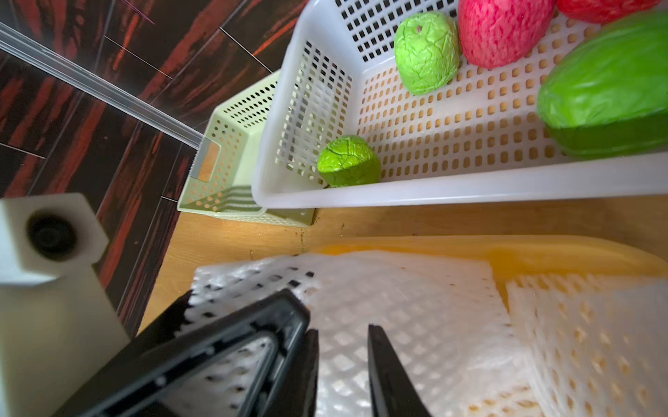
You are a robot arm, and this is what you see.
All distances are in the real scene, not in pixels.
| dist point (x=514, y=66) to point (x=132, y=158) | 856 mm |
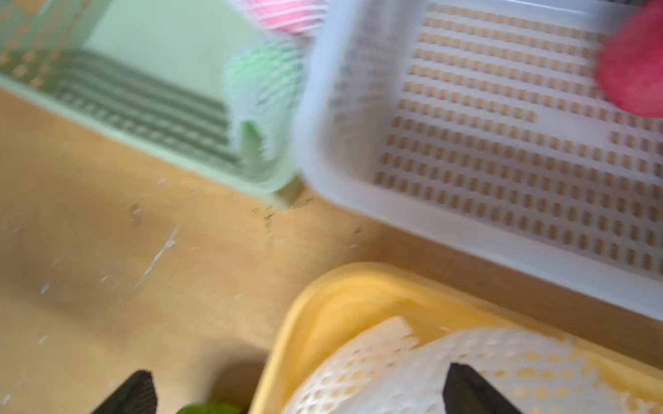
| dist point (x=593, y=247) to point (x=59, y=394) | 405 mm |
